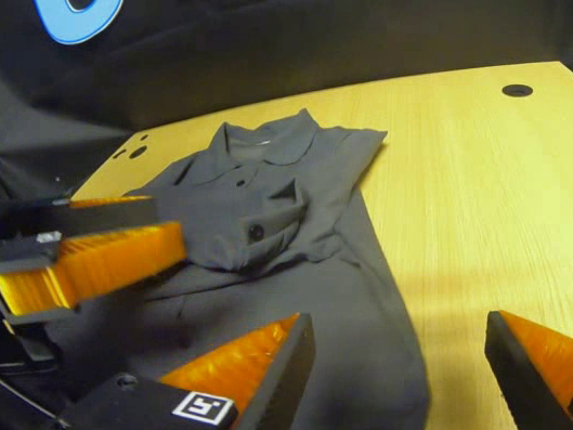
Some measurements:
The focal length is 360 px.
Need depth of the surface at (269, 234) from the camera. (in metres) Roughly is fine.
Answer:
It's 0.31 m away.
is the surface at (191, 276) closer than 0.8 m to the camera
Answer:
Yes
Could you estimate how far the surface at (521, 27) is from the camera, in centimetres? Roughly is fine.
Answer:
Roughly 44 cm.
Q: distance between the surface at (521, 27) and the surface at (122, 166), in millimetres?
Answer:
Best guess: 947 mm.
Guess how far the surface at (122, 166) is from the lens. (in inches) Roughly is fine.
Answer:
The depth is 32 in.
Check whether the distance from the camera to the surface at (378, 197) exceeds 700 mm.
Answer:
No
